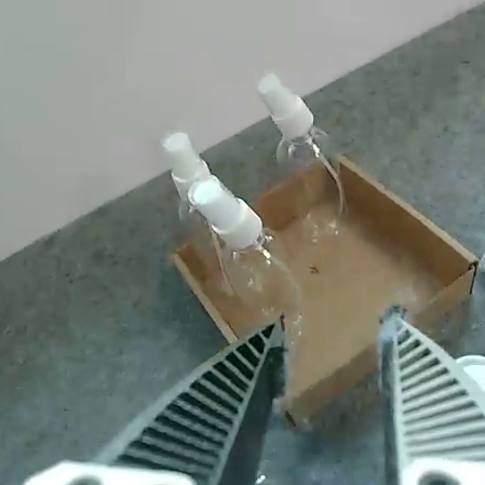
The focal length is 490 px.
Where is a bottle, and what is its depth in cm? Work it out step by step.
Position in the image: (304, 148)
Endpoints: (278, 164), (331, 141)
Span in the image = √((331 - 278)² + (164 - 141)²) = 58 px
Actual span ≈ 4.0 cm
Depth = focal length · actual span / span in the image = 490 · 4.0 / 58 = 33.8 cm
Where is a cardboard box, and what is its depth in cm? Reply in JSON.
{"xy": [390, 256], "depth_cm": 36.7}
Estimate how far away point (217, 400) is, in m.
0.100
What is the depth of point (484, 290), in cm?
33.6
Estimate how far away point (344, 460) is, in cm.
28.7
